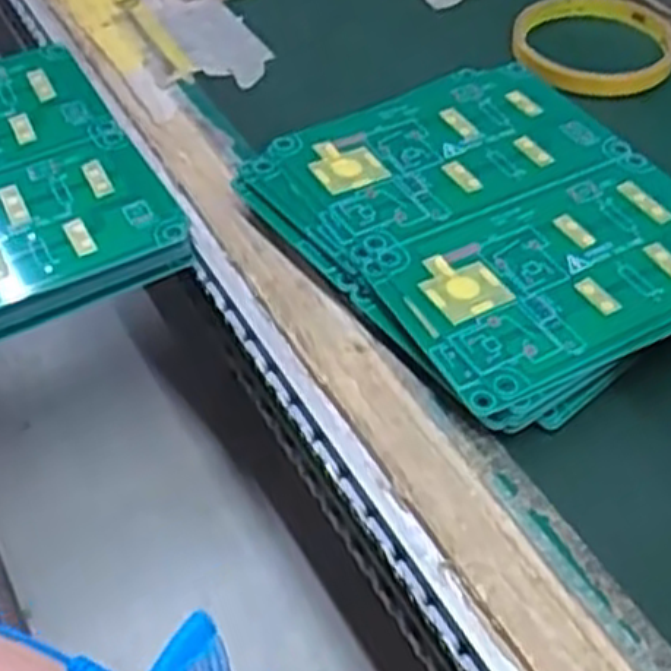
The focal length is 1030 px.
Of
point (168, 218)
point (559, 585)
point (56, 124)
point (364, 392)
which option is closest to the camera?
point (559, 585)

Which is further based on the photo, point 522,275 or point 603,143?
point 603,143

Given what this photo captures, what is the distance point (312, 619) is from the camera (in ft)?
1.50

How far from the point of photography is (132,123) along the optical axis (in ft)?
1.63

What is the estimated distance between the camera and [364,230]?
1.325 feet

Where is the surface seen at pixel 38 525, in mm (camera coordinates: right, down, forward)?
(-148, 95, 526)

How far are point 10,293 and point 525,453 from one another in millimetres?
213

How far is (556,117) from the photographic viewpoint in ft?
1.50

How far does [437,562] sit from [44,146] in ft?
0.89

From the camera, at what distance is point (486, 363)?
1.169ft

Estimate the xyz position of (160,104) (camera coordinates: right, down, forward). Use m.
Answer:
(-0.086, -0.113, 0.506)

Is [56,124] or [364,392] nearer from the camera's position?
[364,392]

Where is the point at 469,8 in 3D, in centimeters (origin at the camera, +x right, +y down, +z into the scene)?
(7.5, -18.3, 57.0)

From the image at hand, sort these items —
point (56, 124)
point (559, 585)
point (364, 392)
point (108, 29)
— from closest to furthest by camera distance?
point (559, 585), point (364, 392), point (56, 124), point (108, 29)

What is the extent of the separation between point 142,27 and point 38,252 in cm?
18.3

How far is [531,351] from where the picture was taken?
36.0cm

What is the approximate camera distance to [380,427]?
1.203 feet

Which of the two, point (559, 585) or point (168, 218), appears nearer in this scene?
point (559, 585)

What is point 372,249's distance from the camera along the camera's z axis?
1.307 ft

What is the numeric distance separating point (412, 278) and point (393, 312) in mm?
16

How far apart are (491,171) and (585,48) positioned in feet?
0.52

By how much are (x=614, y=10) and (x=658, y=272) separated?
216 millimetres

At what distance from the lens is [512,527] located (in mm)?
336
